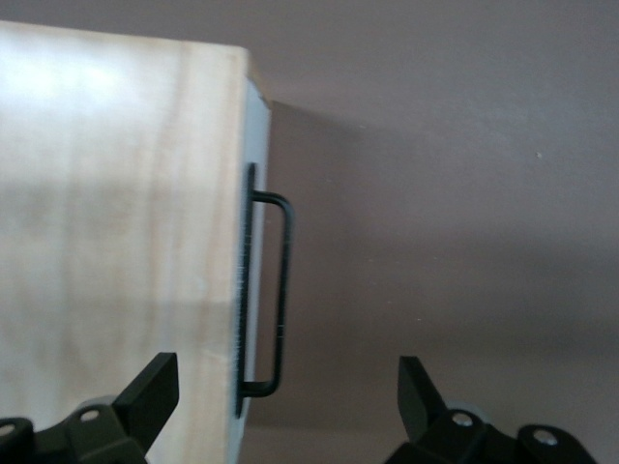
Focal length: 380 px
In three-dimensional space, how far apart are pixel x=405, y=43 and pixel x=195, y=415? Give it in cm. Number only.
40.7
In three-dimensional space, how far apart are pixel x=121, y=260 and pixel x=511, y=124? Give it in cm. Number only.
42.3
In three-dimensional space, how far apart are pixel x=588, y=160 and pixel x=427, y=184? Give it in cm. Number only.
19.2
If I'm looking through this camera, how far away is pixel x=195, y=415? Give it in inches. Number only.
9.7
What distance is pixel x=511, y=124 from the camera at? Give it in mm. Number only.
426
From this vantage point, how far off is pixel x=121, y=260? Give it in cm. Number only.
22.3
